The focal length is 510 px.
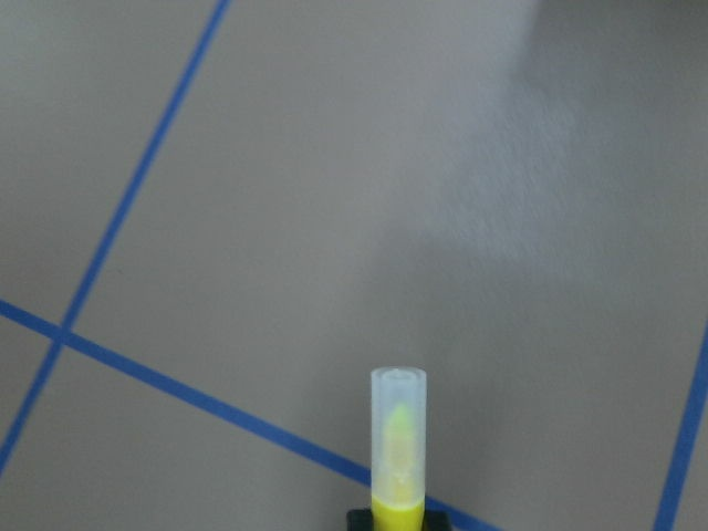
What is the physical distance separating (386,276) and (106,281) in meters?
0.206

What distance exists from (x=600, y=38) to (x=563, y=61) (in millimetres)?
32

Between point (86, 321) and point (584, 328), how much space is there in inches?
13.57

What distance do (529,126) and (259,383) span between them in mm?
260

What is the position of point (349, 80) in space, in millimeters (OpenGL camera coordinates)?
(-4, 140, -389)

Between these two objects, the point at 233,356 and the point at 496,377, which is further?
the point at 233,356

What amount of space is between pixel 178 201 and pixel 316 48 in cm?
16.0

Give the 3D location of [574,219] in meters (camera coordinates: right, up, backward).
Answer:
(0.148, 0.030, -0.343)

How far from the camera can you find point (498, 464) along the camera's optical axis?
0.314 metres

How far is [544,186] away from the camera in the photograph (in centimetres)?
35.0

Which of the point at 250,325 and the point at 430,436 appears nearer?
the point at 430,436

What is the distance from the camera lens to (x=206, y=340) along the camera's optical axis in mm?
356

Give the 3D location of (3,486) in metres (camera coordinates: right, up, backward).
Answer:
(-0.242, -0.154, -0.350)

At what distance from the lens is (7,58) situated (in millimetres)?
436

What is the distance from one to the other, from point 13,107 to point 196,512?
0.356 m

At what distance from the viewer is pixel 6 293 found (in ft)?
1.262

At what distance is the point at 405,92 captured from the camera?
0.380m

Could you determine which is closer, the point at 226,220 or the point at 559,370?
the point at 559,370

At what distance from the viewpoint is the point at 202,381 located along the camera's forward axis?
350 millimetres

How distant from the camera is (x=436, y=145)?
36.8cm

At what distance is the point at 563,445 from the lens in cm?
31.2
